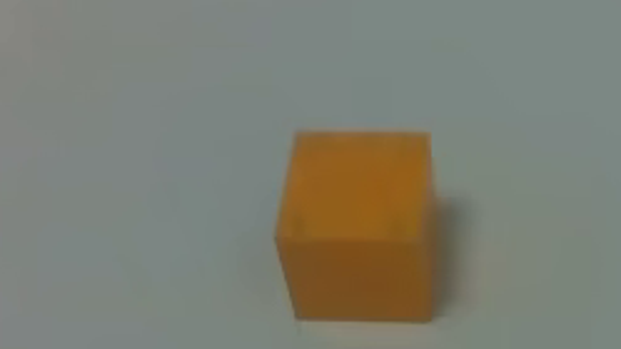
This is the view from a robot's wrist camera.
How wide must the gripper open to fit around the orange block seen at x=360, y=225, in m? 0.05 meters
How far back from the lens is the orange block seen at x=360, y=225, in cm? 41 centimeters
